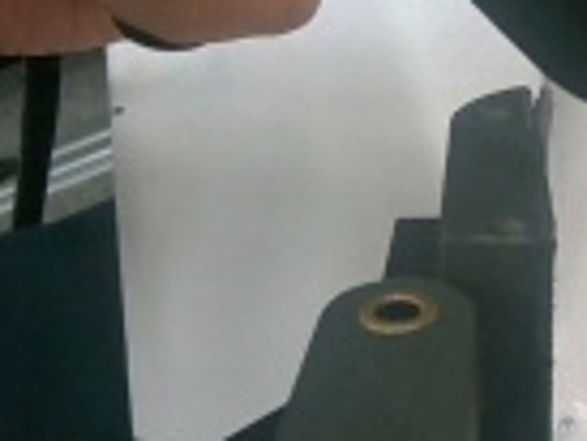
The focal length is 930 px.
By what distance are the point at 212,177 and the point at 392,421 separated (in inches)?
8.70

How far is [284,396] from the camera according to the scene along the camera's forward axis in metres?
0.22

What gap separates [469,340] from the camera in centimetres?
6.9

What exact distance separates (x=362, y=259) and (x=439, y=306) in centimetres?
16.6

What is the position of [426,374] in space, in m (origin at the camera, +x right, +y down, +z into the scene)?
(0.010, 0.011, 0.066)

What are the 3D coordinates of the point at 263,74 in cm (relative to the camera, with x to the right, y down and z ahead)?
(-0.8, -4.6, 30.0)

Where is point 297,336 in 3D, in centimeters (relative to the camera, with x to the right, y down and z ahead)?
(0.2, 2.8, 23.2)

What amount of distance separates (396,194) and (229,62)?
90mm

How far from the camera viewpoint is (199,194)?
27.8 cm

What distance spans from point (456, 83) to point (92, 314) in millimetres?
142

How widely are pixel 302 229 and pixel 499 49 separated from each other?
0.259 ft

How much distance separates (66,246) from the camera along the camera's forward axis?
355 mm

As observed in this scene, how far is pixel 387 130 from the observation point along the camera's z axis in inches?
10.40

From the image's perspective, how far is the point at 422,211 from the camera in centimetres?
24.0

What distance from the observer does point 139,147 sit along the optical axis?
0.30 metres

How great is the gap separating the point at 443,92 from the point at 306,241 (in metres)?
0.06

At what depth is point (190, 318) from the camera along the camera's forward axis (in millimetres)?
249

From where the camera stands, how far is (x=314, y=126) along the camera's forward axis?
0.910 feet
